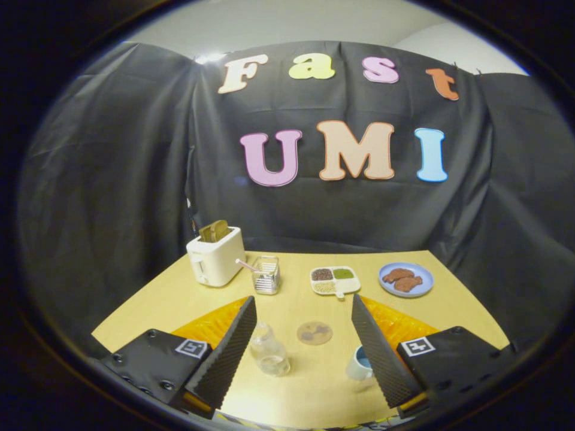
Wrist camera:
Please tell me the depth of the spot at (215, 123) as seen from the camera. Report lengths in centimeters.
Looks like 83.4 centimeters.

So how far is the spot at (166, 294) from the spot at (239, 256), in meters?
Looks like 0.299 meters.

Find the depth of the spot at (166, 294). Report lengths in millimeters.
It's 494 millimeters away.

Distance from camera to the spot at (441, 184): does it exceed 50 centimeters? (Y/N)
Y.

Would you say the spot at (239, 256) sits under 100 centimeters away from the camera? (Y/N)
Y.

